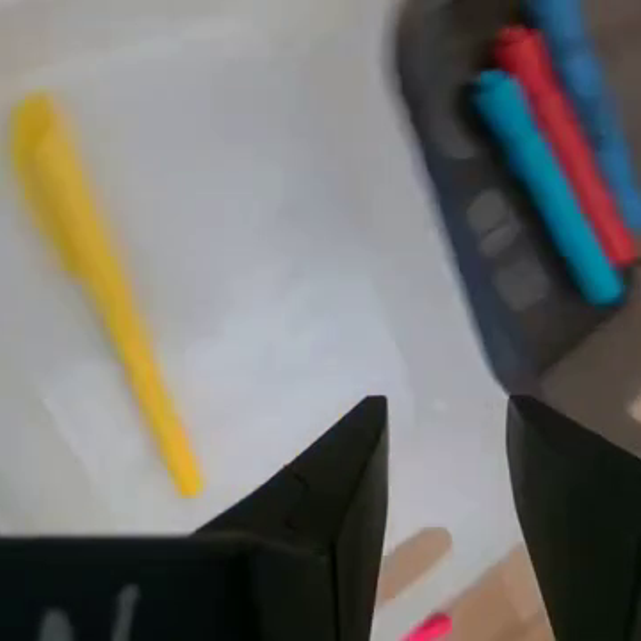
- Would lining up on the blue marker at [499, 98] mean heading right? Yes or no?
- Yes.
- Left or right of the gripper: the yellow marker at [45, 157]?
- Left.
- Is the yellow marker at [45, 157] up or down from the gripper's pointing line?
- Up.
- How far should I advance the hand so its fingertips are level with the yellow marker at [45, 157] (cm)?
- 9 centimetres.
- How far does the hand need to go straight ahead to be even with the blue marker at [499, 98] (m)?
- 0.16 metres.
